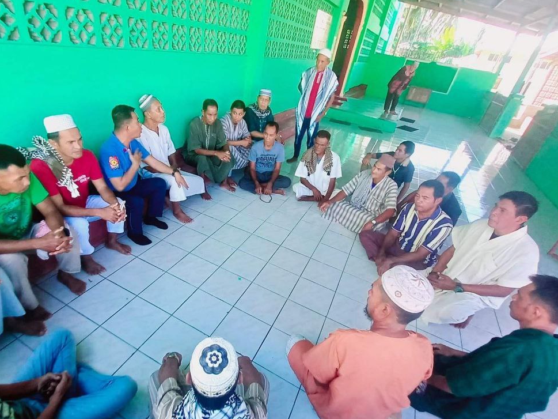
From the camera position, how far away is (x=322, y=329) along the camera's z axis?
229 centimetres

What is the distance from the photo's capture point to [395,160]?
3.92 m

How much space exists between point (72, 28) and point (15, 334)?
88.1 inches

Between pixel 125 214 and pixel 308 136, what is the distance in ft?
13.0

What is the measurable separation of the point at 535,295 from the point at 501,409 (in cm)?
60

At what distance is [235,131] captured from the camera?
4162 millimetres

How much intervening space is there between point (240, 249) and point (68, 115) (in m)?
1.81

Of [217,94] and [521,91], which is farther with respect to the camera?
[521,91]

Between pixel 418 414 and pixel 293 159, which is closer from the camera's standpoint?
pixel 418 414

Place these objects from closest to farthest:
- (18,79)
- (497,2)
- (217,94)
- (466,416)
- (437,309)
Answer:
(466,416), (18,79), (437,309), (217,94), (497,2)

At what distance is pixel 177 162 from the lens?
143 inches

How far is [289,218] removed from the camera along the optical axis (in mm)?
3769

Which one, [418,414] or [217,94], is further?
[217,94]

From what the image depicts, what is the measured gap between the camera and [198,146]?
3.74 meters

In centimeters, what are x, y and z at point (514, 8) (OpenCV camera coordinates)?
(762, -653, 1148)

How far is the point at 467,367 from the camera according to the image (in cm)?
153

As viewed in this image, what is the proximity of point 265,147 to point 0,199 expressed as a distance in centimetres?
287

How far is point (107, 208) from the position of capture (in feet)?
7.34

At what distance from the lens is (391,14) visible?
16035 millimetres

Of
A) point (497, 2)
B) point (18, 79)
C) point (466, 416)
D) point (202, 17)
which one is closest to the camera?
point (466, 416)

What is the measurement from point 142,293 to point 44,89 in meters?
1.69

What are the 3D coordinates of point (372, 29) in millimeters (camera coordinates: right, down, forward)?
(3512, -6955, 12934)

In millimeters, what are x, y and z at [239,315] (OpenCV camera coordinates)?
(-313, 821, 2220)
